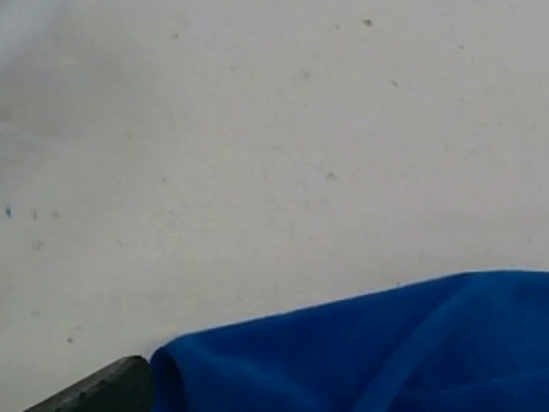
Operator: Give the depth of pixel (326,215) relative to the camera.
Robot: around 36.9 centimeters
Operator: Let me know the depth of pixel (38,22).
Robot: around 24.7 centimeters
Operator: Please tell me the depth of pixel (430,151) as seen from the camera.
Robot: around 41.4 centimeters
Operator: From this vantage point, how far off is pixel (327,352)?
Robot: around 32.0 centimeters
